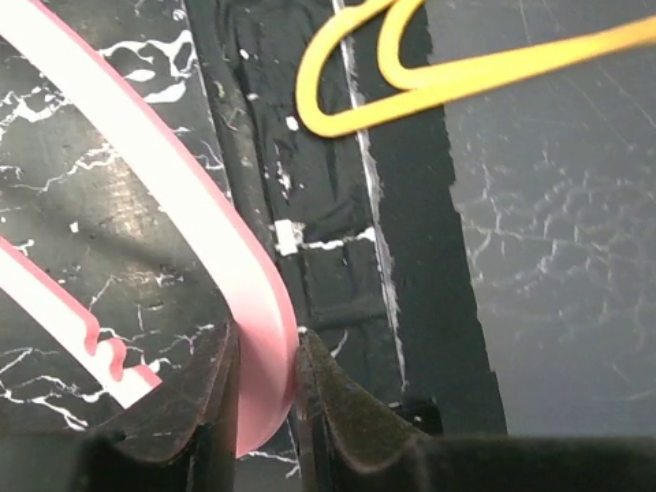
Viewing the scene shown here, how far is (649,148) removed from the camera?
37.3 centimetres

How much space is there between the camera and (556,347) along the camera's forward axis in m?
0.363

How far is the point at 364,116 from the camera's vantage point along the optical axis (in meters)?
0.332

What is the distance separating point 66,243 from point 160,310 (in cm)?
7.0

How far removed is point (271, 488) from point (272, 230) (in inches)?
6.52

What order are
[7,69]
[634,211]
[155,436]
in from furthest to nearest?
[634,211], [7,69], [155,436]

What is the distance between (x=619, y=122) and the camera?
0.369m

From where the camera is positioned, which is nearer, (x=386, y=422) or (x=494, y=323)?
(x=386, y=422)

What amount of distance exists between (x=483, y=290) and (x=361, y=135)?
12.6 cm

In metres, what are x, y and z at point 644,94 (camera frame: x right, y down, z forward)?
(0.204, -0.098, 0.372)

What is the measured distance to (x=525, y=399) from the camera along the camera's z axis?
36.0 centimetres

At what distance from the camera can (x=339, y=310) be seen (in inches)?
13.46

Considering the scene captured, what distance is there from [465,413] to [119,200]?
25.8 centimetres

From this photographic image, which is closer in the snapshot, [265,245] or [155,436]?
[155,436]

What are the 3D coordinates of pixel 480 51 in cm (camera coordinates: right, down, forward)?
(9.4, -12.1, 35.1)

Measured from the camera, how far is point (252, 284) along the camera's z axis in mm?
123

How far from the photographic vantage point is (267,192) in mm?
337

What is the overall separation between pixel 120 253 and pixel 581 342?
30.3 centimetres

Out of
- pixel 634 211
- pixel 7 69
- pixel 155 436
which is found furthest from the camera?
pixel 634 211

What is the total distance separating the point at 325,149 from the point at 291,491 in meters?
0.219

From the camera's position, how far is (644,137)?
0.373 meters

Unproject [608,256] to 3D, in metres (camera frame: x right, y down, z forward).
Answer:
(0.183, 0.007, 0.368)

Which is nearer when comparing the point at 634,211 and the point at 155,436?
the point at 155,436
